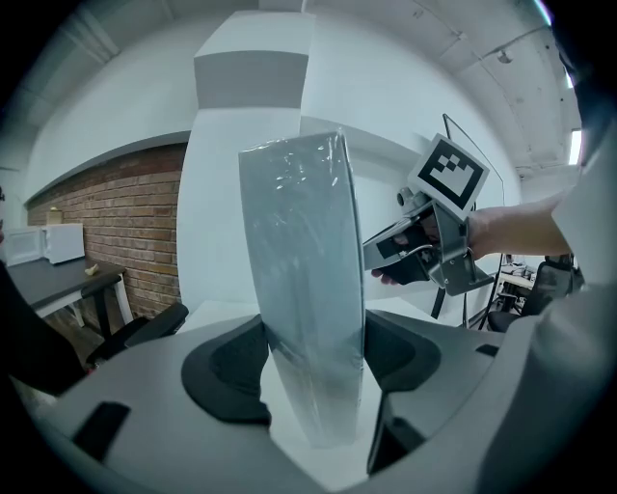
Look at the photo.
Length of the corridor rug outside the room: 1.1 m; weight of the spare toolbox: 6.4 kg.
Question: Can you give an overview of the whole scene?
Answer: A wide, fisheye view looks out past a gripper holding an upright package in clear, shiny wrapping. To the right, an arm reaches in with a device bearing a black-and-white marker, and to the left a dark-topped table stands by a brick wall. The room has white walls and a white ceiling with lights at the right.

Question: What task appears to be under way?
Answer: Gripping a plastic-wrapped item

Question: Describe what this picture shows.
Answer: A gripper's jaws hold a pale, plastic-wrapped rectangular object in a white-walled room, while a hand at the right holds another device with a black-and-white square marker.

Question: Estimate the distance between the camera and the spot at [308, 269].
Answer: The spot at [308, 269] lies at roughly 0.068 m from the camera.

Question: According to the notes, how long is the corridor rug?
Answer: The corridor rug is 1.1 m long.

